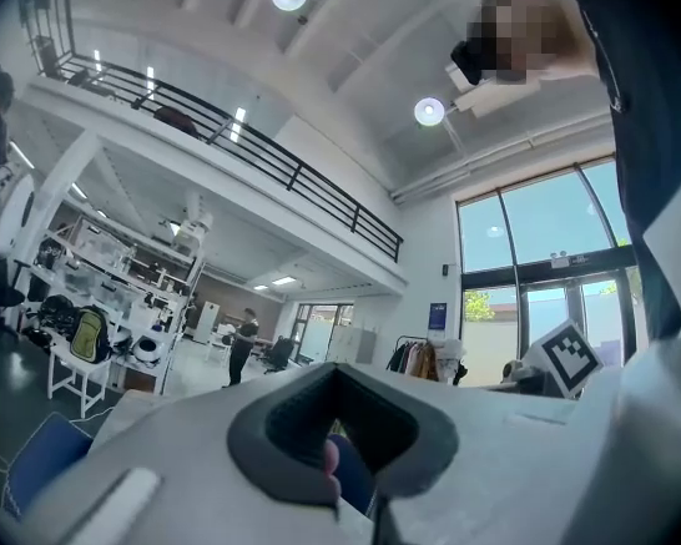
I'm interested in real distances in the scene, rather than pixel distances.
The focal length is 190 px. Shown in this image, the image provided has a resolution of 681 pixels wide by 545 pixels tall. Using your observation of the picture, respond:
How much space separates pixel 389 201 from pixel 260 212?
3.142 metres

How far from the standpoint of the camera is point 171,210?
2.641 meters

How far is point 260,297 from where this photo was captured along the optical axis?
5528 millimetres

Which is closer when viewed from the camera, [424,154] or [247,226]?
[247,226]

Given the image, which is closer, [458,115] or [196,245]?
[196,245]

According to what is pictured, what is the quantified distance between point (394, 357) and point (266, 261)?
126.57 inches

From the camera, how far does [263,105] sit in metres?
3.477

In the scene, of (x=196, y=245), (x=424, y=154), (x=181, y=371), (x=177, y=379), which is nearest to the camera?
(x=196, y=245)

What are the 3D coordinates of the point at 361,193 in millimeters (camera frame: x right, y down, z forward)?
(417, -1562, 3574)

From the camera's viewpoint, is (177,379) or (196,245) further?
(177,379)

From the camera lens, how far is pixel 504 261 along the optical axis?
8.297ft

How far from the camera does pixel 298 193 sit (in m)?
2.590

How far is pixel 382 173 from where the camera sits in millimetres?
3911

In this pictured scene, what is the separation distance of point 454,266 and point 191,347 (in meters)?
6.572

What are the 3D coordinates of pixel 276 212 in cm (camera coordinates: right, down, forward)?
(-76.0, -71.5, 210.7)

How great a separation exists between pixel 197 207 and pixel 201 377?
301.5cm

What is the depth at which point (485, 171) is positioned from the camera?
294.3cm

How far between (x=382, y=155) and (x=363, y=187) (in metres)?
1.204

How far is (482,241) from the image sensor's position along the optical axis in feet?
9.667

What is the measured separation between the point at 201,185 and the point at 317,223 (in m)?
1.442

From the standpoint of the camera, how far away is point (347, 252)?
2713 millimetres

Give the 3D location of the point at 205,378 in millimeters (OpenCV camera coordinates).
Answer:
(-2484, 1987, 2750)

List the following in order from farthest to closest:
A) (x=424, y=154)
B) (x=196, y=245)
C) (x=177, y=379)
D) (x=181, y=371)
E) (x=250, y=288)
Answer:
1. (x=250, y=288)
2. (x=424, y=154)
3. (x=181, y=371)
4. (x=177, y=379)
5. (x=196, y=245)
